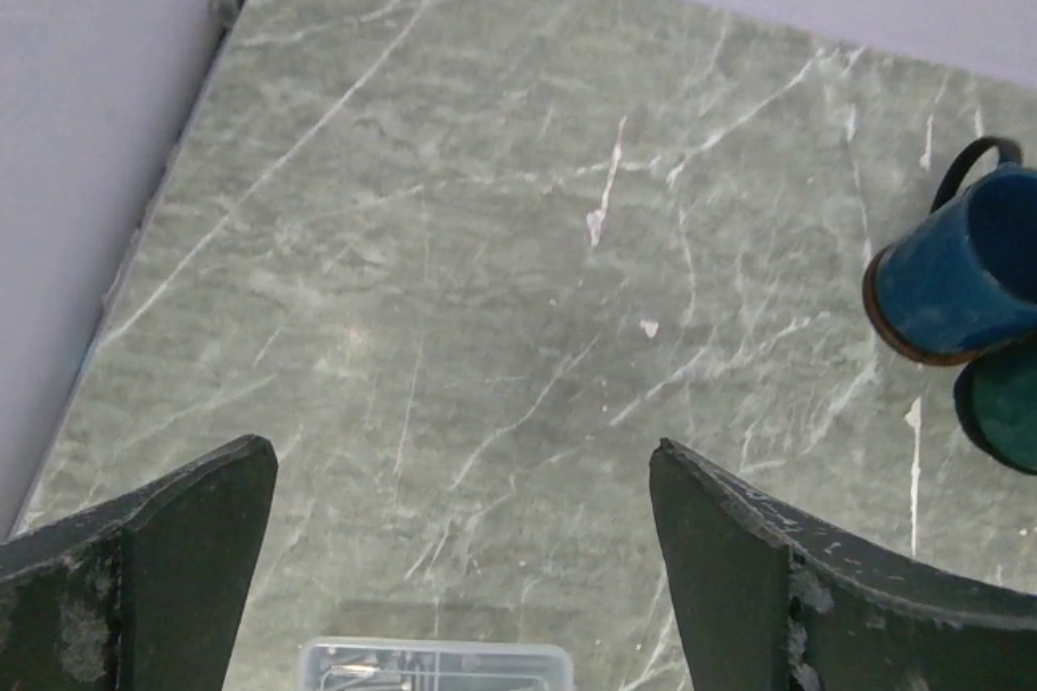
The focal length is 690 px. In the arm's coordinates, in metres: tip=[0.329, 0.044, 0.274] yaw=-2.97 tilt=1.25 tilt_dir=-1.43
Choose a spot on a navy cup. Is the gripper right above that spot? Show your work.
Navy cup: pixel (969, 275)
Going straight down, the gripper lands at: (433, 559)
Offset right in the picture ≈ 0.282 m
Offset up in the picture ≈ 0.146 m
Picture right, in the arm's axes = (cos(yaw), sin(yaw)) = (cos(-2.97), sin(-2.97)) = (-0.985, -0.171)
Picture up, in the arm's axes = (-sin(yaw), cos(yaw)) = (0.171, -0.985)
Move = offset right × picture right + offset up × picture up = 0.282 × (-0.985, -0.171) + 0.146 × (0.171, -0.985) = (-0.253, -0.192) m
Target = tip + move = (0.329, 0.044) + (-0.253, -0.192) = (0.076, -0.148) m
Distance to move = √((-0.253)² + (-0.192)²) = 0.318 m
Lined up (within 0.02 m)? 0.318 ≥ 0.02, so no
